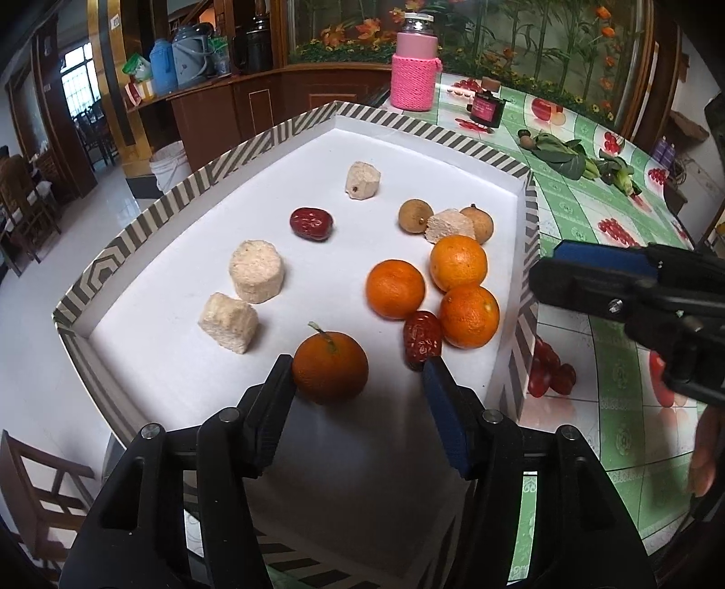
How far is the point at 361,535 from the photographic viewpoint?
0.083 meters

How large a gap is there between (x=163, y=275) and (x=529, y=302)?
21.5 cm

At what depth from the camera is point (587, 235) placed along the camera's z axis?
0.218m

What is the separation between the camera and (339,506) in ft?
0.299

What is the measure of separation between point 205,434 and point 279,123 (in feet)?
4.962

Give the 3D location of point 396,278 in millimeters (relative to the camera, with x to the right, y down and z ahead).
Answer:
(18, -9, 132)

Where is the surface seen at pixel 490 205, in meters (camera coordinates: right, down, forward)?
(0.118, -0.082, 0.221)

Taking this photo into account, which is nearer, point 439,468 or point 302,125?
point 439,468

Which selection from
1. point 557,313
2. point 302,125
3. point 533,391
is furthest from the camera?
point 302,125

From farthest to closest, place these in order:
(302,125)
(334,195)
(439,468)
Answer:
1. (302,125)
2. (334,195)
3. (439,468)

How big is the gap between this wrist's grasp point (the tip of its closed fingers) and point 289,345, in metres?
0.036

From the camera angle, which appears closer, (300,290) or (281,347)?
(281,347)

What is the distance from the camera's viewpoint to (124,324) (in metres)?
0.123

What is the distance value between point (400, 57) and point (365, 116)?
218 millimetres

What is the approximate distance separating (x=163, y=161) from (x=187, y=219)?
1.672m

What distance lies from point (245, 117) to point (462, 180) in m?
1.301

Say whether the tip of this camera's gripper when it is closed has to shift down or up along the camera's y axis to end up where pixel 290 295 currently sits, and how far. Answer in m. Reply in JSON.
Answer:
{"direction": "up", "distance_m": 0.035}

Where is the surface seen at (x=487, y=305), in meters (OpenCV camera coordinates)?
(0.061, 0.004, 0.122)

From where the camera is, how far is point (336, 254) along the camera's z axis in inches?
6.69

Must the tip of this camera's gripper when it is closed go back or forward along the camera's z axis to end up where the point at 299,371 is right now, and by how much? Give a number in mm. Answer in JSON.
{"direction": "back", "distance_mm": 29}

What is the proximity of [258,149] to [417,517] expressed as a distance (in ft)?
0.861

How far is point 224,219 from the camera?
0.585 ft

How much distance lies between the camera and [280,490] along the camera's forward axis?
0.093 m

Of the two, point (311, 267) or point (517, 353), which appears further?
point (311, 267)

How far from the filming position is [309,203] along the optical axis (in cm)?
19.7

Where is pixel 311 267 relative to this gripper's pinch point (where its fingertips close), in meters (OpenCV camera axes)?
(-0.028, -0.051, 0.032)

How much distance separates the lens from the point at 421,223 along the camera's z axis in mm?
176
